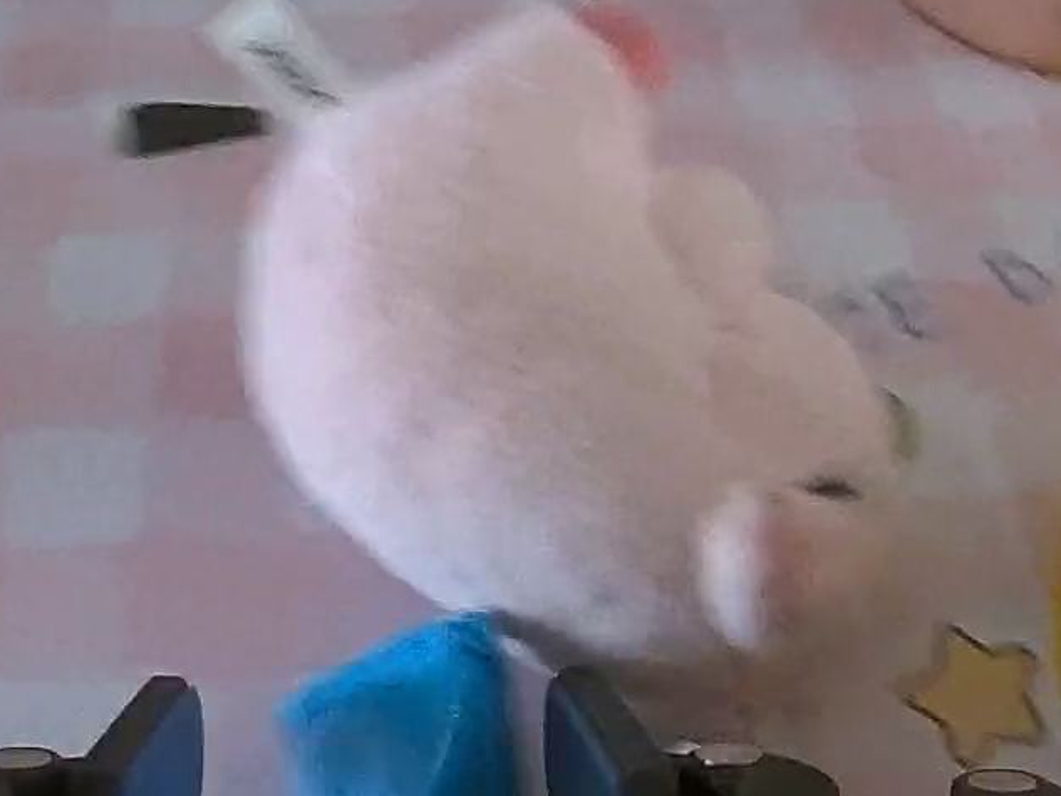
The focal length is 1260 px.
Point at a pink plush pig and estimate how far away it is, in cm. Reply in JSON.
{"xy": [523, 344], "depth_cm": 15.9}
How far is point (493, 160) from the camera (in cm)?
16.3
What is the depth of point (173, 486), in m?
0.220
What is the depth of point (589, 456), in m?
0.157
